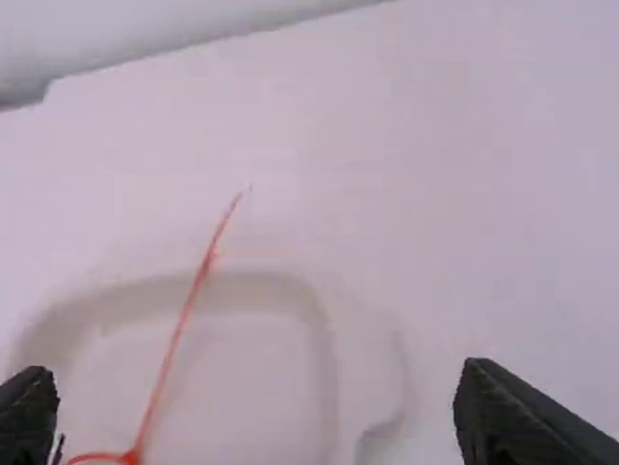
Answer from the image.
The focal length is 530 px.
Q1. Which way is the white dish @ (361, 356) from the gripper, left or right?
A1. right

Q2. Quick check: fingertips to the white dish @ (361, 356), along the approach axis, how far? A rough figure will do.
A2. 14 cm

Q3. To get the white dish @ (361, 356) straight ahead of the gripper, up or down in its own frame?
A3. down

